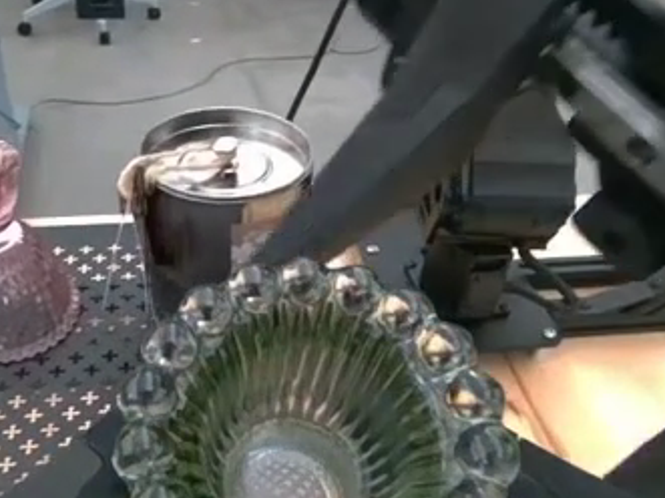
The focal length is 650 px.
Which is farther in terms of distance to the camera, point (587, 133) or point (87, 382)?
point (87, 382)

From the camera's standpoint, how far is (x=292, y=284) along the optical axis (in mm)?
75

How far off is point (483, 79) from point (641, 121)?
0.037 meters

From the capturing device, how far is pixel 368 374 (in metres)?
0.077

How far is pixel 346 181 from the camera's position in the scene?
11.6cm

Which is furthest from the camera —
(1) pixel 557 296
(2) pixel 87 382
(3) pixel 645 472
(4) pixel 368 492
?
(1) pixel 557 296

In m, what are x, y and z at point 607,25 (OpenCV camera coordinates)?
(0.053, -0.044, 0.140)

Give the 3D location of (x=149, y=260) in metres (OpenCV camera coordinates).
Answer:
(-0.081, 0.005, 0.279)

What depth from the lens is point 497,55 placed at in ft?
0.412

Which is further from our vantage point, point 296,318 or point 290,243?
point 290,243

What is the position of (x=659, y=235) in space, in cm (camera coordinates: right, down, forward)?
(6.9, -0.2, 15.3)

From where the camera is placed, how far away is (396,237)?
573mm

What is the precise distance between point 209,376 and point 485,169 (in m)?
0.363

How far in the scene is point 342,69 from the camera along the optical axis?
3.024 metres

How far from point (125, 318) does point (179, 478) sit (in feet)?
0.840

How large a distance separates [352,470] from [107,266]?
29.3 centimetres

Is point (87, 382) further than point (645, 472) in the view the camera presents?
Yes

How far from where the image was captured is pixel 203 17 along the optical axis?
3322 mm

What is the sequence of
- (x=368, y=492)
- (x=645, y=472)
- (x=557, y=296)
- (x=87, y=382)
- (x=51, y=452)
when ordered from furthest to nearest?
(x=557, y=296) → (x=87, y=382) → (x=51, y=452) → (x=645, y=472) → (x=368, y=492)

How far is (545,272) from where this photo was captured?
0.562m

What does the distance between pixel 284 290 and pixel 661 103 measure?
0.327 ft

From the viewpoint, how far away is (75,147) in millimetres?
2229

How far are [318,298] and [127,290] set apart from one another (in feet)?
0.892
